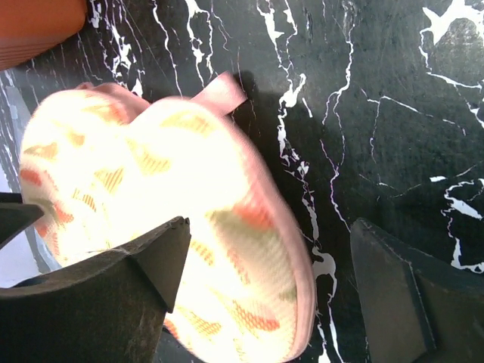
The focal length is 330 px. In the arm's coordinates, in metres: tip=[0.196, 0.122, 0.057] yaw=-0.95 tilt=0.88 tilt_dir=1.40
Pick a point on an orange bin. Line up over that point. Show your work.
Orange bin: pixel (13, 28)
Going straight down, the gripper lands at: (284, 215)
Gap right in the image ≈ -0.239 m
Gap up in the image ≈ 0.104 m
Image right, in the arm's axes = (cos(yaw), sin(yaw)) = (cos(-0.95), sin(-0.95)) = (0.582, -0.813)
Image up, in the arm's axes = (-sin(yaw), cos(yaw)) = (0.813, 0.582)
Move = gap right × image right + gap up × image up = -0.239 × (0.582, -0.813) + 0.104 × (0.813, 0.582) = (-0.055, 0.255) m
Goal = tip + move = (0.196, 0.122) + (-0.055, 0.255) = (0.141, 0.377) m
Distance to move = √((-0.055)² + 0.255²) = 0.261 m
Lined up already (within 0.02 m)? 0.261 ≥ 0.02, so no
